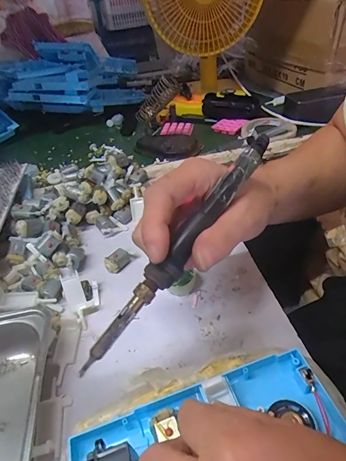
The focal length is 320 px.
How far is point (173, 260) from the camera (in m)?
0.192
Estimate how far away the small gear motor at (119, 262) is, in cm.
36.2
